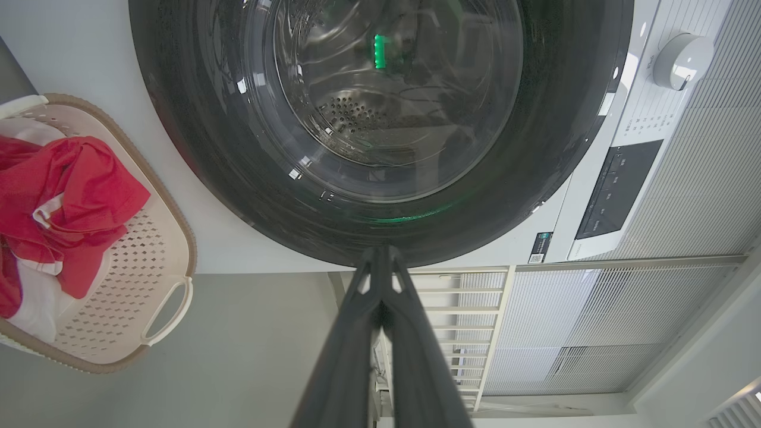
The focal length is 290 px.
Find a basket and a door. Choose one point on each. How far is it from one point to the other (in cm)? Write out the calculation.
Basket: pixel (161, 309), depth ≈ 40.8 cm
Door: pixel (553, 148), depth ≈ 32.2 cm
Gap across the image ≈ 55.3 cm
Depth gap = 40.8 − 32.2 = 8.6 cm
Straight-line distance = √(gap across the image² + depth gap²) = √(55.3² + 8.6²) = 56.0 cm
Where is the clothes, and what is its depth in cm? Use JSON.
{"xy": [71, 201], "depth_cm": 28.4}
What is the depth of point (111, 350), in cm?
33.5
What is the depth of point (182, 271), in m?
0.443
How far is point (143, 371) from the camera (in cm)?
50.0
